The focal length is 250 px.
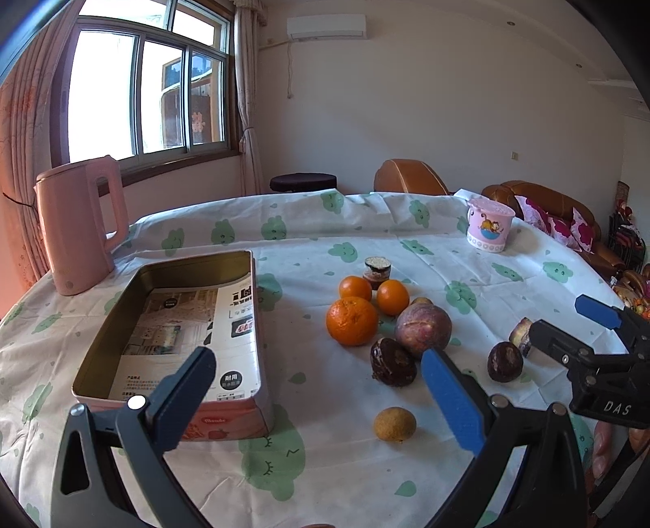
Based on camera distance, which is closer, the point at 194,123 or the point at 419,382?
the point at 419,382

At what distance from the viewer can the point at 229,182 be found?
2.00 meters

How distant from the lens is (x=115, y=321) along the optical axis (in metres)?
0.18

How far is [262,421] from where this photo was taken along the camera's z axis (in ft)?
0.43

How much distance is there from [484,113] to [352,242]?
271.0 cm

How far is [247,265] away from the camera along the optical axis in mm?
287

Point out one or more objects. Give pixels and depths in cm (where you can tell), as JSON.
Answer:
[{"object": "purple round fruit", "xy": [423, 330], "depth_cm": 17.4}, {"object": "dark wrinkled fruit", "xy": [392, 362], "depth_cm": 16.7}, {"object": "small tan fruit", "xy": [394, 423], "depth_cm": 12.7}, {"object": "open pink tin box", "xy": [171, 333], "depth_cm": 21.7}, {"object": "pink kettle", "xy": [79, 221]}]

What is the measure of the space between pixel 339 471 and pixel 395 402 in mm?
67

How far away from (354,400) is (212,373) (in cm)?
11.0

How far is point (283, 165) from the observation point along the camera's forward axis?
7.823ft

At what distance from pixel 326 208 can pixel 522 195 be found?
2.56m

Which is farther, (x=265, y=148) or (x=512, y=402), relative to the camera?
(x=265, y=148)

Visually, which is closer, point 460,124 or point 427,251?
point 427,251

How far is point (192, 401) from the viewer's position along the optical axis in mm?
78

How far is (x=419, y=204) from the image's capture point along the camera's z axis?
0.46 metres

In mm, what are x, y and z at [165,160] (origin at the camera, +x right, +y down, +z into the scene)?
(-988, -763, 1263)

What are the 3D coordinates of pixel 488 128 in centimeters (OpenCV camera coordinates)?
(179.8, -158.0, 179.4)

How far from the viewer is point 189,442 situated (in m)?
0.13
